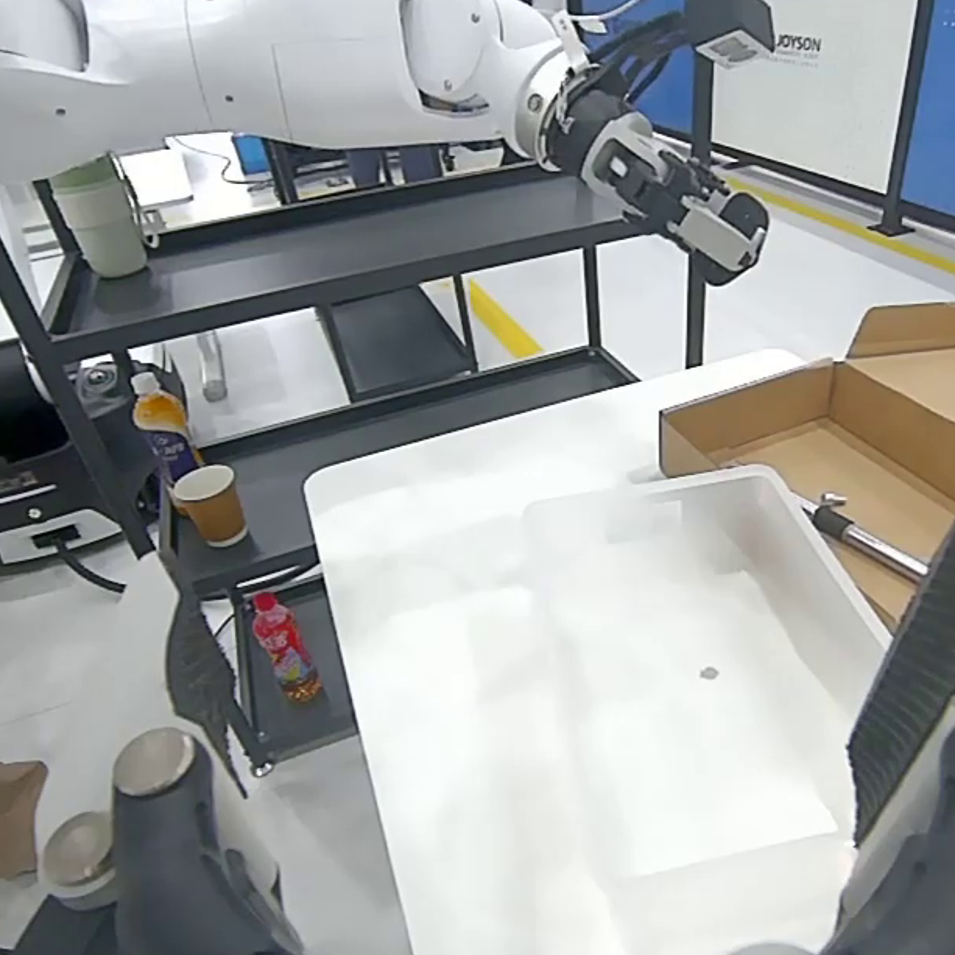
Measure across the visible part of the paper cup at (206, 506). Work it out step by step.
True size ≈ 11.7 cm
Edges: (196, 469), (218, 545)
Size in the image = sqrt((218 - 196)^2 + (545 - 469)^2) = 79 px
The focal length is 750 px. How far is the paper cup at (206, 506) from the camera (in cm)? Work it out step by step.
Distance from the camera = focal length * true size / size in the image = 750 * 11.7 / 79 = 111.1 cm
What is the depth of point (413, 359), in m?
2.099
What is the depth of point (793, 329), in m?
2.347
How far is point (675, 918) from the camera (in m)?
0.386
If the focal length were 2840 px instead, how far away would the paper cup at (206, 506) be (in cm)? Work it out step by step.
Distance from the camera = focal length * true size / size in the image = 2840 * 11.7 / 79 = 420.6 cm
